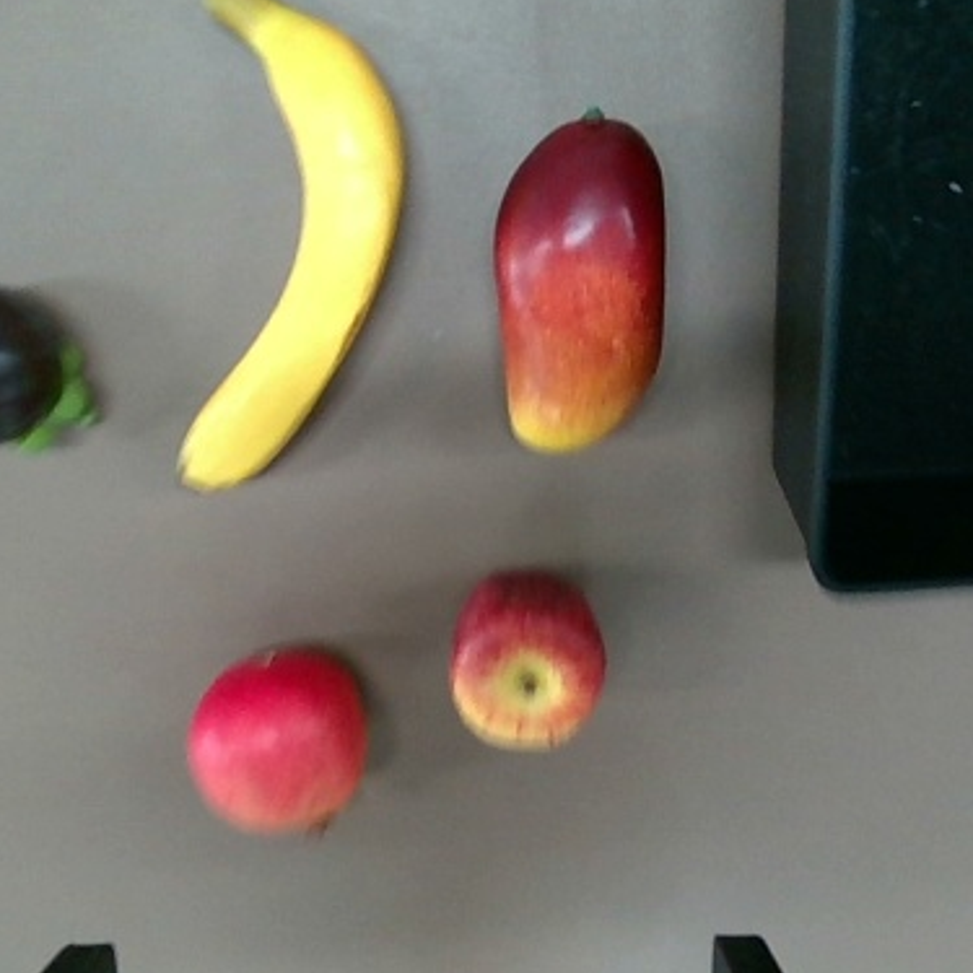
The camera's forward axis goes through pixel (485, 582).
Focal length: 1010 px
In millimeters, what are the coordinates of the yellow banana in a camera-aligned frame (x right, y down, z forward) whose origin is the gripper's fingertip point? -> (-44, -235, 187)
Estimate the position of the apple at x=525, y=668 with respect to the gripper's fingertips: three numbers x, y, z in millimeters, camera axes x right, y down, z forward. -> (27, -27, 246)
